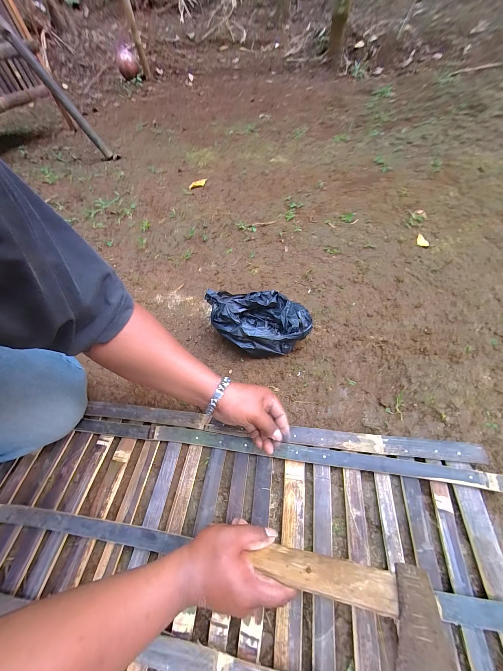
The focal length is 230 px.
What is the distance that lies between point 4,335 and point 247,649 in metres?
0.45

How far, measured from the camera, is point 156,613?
0.748 ft

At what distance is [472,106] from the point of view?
118.0cm

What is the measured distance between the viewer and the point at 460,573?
30.4 centimetres

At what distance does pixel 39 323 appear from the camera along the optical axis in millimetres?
210

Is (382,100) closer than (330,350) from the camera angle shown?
No

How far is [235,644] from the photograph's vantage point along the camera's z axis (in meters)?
0.29

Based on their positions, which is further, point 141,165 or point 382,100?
point 382,100

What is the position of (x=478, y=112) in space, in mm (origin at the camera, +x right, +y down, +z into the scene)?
(1130, -1107, 1138)

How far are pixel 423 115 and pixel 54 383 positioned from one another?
193.6 cm

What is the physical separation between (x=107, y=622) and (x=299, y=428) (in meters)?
0.31

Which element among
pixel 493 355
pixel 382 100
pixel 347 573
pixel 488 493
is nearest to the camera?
pixel 347 573

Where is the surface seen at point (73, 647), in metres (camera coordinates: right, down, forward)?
(-0.137, 0.239, 0.176)

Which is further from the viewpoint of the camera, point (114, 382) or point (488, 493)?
point (114, 382)

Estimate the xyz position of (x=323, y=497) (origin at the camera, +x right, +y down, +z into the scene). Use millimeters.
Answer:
(112, 253, 358)

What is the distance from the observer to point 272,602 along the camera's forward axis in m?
0.25

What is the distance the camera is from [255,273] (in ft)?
2.21

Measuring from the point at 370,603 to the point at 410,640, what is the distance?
1.37 inches

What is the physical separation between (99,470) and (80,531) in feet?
0.29

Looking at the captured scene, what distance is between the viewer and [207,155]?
1.24m

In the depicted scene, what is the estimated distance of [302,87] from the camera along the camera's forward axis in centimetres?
186.2

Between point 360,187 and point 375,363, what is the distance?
782mm

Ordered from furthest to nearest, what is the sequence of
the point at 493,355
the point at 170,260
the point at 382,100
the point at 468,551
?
the point at 382,100 → the point at 170,260 → the point at 493,355 → the point at 468,551
